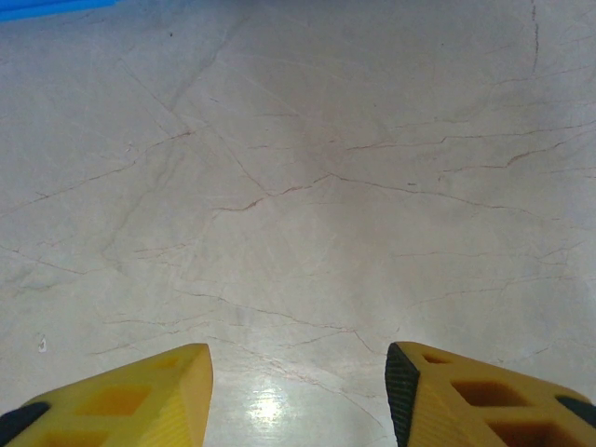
straight-line distance the spot at (362, 164) to the spot at (395, 101) (cm)	4
distance the spot at (543, 382) to the spot at (295, 294) (cm)	14
distant one of the spot at (288, 367), the spot at (543, 382)	spot at (288, 367)
distance from the spot at (288, 367) to the spot at (29, 155) (cm)	20
the spot at (362, 164) distance to camera (cm)	19
farther from lens, the spot at (29, 155) or the spot at (395, 371)	spot at (29, 155)
